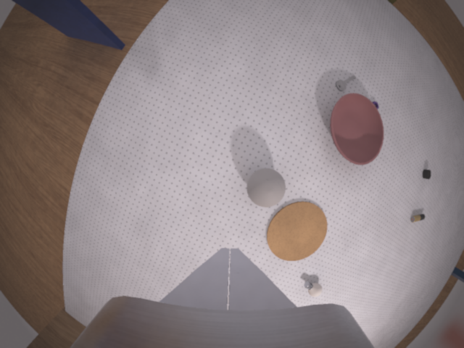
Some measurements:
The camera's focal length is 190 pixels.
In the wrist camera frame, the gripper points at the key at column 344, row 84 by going up.
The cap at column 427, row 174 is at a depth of 0.245 m.
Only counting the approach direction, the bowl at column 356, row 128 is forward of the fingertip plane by 0.118 m.
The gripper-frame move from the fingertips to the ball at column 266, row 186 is 0.039 m to the right, 0.043 m up and 0.071 m forward.
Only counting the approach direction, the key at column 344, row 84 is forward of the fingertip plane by 0.117 m.
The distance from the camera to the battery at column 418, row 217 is 0.255 m.
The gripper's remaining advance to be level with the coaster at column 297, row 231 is 0.117 m.
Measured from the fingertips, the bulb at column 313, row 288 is 0.221 m away.
